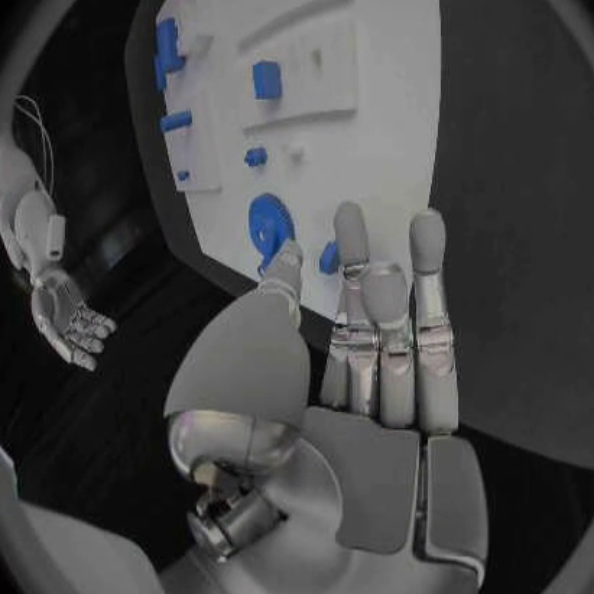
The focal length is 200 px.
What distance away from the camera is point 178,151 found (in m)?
0.235

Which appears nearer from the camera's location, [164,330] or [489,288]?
[489,288]

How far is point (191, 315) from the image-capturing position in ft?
3.170

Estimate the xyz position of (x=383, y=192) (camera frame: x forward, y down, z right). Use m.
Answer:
(0.119, -0.057, 0.058)

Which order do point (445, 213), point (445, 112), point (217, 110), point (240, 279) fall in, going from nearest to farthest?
point (445, 112) < point (445, 213) < point (217, 110) < point (240, 279)

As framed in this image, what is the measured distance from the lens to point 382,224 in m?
0.130

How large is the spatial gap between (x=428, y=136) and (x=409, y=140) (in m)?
0.012

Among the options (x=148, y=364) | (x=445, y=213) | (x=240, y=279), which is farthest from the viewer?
(x=148, y=364)

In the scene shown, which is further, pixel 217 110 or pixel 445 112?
pixel 217 110

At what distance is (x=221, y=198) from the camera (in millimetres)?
237

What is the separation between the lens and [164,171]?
0.346m

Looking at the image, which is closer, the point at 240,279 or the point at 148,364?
the point at 240,279

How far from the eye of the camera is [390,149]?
0.333 feet

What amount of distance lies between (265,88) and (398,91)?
0.082 metres

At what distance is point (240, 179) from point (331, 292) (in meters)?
0.139

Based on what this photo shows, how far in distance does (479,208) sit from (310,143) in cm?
12.4

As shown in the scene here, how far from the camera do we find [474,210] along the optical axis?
87 mm

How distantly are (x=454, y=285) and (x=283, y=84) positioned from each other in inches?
6.89

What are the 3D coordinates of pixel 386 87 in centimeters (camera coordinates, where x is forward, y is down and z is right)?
(8.3, -10.1, 5.1)

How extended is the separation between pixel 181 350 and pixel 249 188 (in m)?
0.818

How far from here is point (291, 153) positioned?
0.132m

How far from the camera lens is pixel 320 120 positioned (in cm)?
11.8

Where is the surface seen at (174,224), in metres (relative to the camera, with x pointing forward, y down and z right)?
(0.439, -0.146, -0.316)
